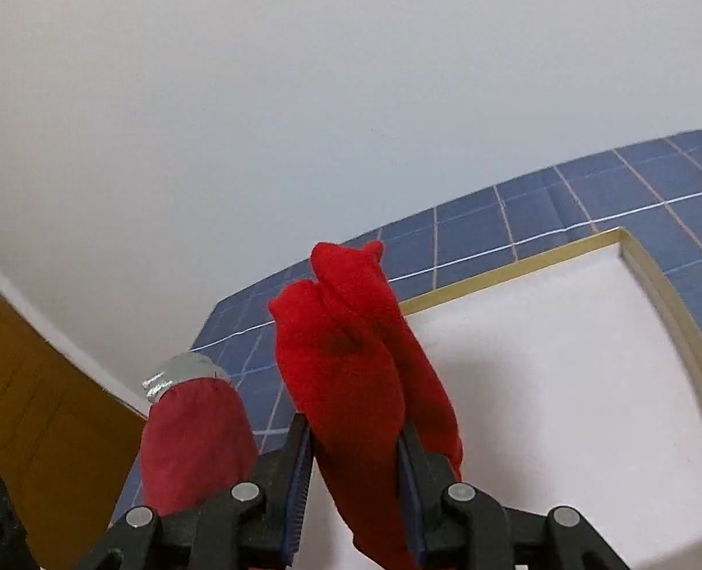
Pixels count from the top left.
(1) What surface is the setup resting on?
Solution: It's on a surface covered with a dark blue checked cloth, next to a plain pale wall.
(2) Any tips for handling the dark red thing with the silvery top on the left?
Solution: Approach it slowly and grip the dark red body gently, keeping off the silvery top so it doesn't get crushed or pulled loose.
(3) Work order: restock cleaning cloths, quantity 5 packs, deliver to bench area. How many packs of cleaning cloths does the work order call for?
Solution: 5 packs
(4) What is the true 3D distance from the spot at <352, 501> to the spot located at <576, 386>? Give it in cm.
Solution: ~17.0 cm.
(5) Given 10 cm, is the spot located at <576, 386> nearer the camera than that?
Solution: No.
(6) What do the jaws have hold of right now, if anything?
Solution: The jaws are pinching a bunched-up piece of bright red fabric.
(7) Range to the spot at <338, 439>? Give it in cm.
Solution: ~9.9 cm.
